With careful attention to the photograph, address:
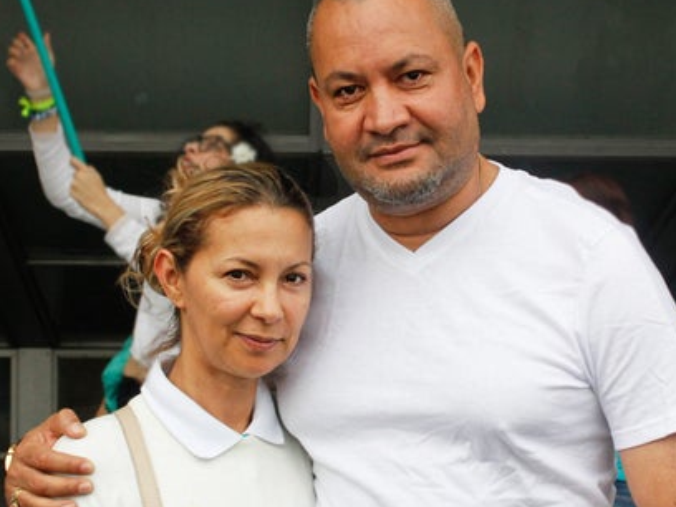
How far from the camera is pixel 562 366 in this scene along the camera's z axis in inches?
87.2

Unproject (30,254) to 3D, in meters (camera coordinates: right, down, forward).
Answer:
(-1.52, 0.00, 6.85)

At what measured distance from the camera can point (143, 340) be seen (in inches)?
171

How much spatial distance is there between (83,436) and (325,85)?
0.72 meters

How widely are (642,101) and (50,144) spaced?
8.96 ft

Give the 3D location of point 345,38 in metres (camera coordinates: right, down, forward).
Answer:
(0.01, -0.36, 2.34)

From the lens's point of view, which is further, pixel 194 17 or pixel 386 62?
pixel 194 17

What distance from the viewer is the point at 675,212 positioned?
6716mm

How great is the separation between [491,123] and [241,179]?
4.10 metres

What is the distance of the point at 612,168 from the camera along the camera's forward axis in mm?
6497

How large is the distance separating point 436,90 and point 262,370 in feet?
1.82

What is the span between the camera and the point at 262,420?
2430mm

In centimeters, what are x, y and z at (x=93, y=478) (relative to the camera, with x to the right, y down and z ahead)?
(-39, 36, 224)

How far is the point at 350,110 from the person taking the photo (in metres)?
2.36

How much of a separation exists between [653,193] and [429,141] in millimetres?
4549

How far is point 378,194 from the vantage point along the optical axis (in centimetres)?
233

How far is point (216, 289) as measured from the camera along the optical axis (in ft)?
7.70

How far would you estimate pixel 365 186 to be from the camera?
2346 mm

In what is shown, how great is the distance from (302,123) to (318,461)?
4.06 meters

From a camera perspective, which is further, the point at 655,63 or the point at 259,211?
the point at 655,63

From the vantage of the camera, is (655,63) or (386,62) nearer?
(386,62)
